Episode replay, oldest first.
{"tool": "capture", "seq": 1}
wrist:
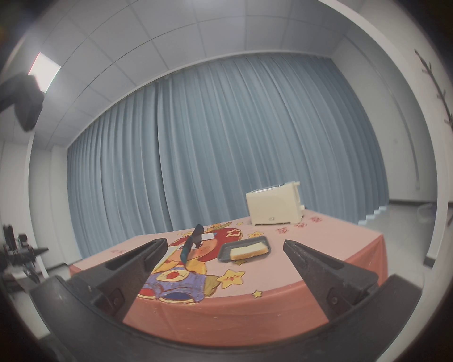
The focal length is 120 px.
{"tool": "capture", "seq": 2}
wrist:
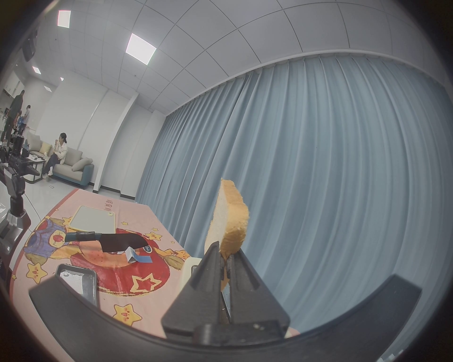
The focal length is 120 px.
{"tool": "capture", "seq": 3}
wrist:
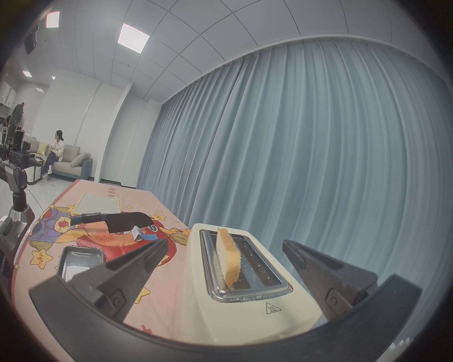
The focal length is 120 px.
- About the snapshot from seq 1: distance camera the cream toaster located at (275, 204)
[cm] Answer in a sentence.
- The cream toaster located at (275, 204) is at a depth of 46.6 centimetres.
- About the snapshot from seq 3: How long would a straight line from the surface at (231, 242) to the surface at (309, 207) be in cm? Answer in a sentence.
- The estimated distance from the surface at (309, 207) to the surface at (231, 242) is 72.6 centimetres.
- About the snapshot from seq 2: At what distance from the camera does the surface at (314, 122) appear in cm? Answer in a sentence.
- The photo places the surface at (314, 122) at a depth of 75.7 centimetres.
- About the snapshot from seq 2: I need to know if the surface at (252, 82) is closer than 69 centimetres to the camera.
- No.
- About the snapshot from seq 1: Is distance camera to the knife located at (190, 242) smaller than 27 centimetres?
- No.
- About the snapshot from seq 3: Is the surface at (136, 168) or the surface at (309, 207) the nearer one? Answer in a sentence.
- When the surface at (136, 168) and the surface at (309, 207) are compared by distance to the camera, the closer is the surface at (309, 207).
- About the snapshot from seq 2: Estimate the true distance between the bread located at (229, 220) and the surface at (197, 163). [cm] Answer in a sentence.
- A straight line from the bread located at (229, 220) to the surface at (197, 163) would be 144.3 centimetres long.
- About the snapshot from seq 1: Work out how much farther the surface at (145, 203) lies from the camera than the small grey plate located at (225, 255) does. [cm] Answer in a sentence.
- Along the optical axis, the surface at (145, 203) is offset behind the small grey plate located at (225, 255) by 98.5 centimetres.
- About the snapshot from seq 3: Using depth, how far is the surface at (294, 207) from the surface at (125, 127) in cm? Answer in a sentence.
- The distance from the surface at (294, 207) to the surface at (125, 127) is 441.7 centimetres.
